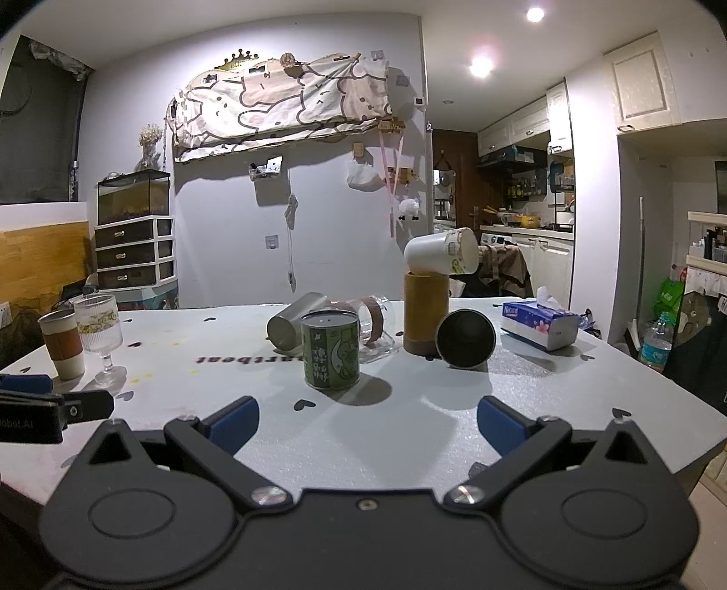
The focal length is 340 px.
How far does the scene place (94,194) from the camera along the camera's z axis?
45.03 inches

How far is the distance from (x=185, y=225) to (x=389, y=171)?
2.890ft

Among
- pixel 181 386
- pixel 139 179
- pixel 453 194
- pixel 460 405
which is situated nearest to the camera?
pixel 460 405

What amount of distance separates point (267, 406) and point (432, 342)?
247 millimetres

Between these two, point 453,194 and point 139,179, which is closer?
point 139,179

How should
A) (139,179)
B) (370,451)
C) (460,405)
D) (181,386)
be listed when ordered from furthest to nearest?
(139,179) > (181,386) > (460,405) > (370,451)

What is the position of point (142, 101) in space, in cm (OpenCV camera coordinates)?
(-105.5, -99.1, 105.7)

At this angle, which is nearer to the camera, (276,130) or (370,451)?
(370,451)

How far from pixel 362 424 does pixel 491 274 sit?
119.5 centimetres

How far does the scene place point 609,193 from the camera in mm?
1359

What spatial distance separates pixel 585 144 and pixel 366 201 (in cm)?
136.3

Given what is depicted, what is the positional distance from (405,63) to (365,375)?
4.432 ft

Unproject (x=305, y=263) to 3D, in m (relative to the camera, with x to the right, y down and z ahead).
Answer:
(-0.265, -0.209, 1.341)

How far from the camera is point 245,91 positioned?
43.27 inches

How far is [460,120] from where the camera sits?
2740mm

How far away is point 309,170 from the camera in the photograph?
4.061 feet

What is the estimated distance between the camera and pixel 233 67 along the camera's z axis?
42.18 inches

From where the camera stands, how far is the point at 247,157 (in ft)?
3.931

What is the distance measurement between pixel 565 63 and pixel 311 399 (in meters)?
2.147

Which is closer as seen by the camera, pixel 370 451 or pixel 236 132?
pixel 370 451

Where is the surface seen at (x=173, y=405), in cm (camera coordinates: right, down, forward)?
(-23.3, 10.5, 34.0)

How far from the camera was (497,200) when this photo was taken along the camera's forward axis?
324.6 cm

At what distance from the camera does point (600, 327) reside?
5.082 feet
